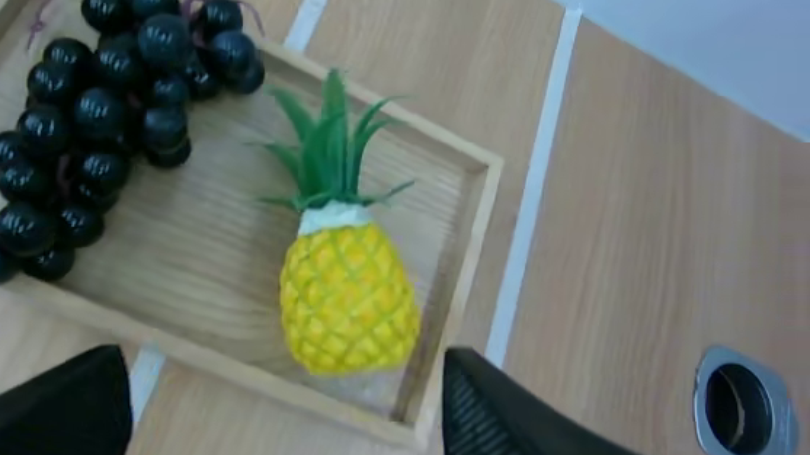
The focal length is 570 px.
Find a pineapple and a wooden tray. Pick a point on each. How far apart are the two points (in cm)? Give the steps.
Pineapple: at (349, 313), depth ≈ 22.2 cm
Wooden tray: at (178, 278), depth ≈ 25.9 cm
Gap in the image plane ≈ 8.0 cm
Depth gap = 25.9 - 22.2 = 3.7 cm
Straight-line distance = sqrt(gap in the image plane^2 + depth gap^2) = sqrt(8.0^2 + 3.7^2) = 8.8 cm
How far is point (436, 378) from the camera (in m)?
0.272
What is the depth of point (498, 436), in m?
0.084
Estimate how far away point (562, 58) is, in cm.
37.9
